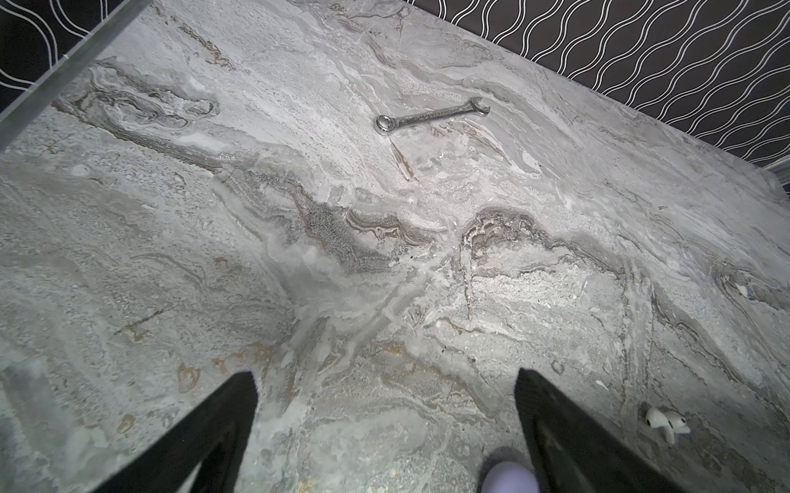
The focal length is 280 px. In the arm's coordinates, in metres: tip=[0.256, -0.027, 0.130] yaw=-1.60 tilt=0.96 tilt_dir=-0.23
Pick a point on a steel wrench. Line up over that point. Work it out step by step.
Steel wrench: pixel (388, 124)
Where the gripper would land: (338, 385)
Error right in the image ≈ 0.037 m
Error up in the image ≈ 0.245 m
Image right, in the arm's axes = (cos(yaw), sin(yaw)) = (cos(-1.60), sin(-1.60)) = (-0.029, -1.000)
Image up, in the arm's axes = (-sin(yaw), cos(yaw)) = (1.000, -0.029)
Move = error right × image right + error up × image up = 0.037 × (-0.029, -1.000) + 0.245 × (1.000, -0.029) = (0.244, -0.044) m
Goal = tip + move = (0.256, -0.027) + (0.244, -0.044) = (0.500, -0.071) m
Distance to move = √(0.244² + (-0.044)²) = 0.248 m
Lined up before the move (within 0.02 m)? 0.248 ≥ 0.02, so no
